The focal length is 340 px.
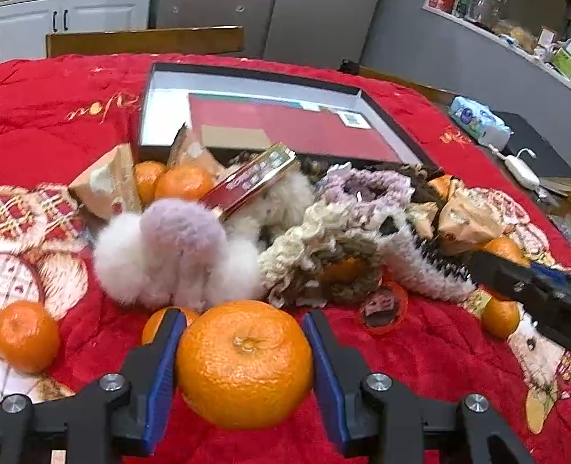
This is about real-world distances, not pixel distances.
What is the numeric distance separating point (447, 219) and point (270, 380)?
0.693ft

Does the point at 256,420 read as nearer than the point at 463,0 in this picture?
Yes

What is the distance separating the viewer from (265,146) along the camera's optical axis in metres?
0.347

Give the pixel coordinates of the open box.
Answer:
(153, 104)

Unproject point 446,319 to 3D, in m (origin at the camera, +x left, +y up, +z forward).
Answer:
(-0.132, -0.069, 0.247)

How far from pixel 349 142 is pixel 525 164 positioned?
483 millimetres

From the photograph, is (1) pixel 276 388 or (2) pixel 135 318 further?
(2) pixel 135 318

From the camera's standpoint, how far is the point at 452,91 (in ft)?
3.398

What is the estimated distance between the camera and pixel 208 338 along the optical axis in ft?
0.305

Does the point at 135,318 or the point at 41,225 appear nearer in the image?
the point at 135,318

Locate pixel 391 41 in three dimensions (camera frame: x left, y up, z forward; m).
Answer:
(-0.485, 0.816, 1.262)

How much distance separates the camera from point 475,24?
891mm

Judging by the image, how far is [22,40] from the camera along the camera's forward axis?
1095mm

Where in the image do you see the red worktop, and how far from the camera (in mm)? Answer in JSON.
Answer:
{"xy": [19, 114], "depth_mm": 293}

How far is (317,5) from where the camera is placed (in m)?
1.171

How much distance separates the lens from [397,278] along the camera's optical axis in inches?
9.23

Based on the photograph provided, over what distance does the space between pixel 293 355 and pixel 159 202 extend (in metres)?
0.088

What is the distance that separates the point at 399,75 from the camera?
1.272 m

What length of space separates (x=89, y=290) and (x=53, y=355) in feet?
0.172
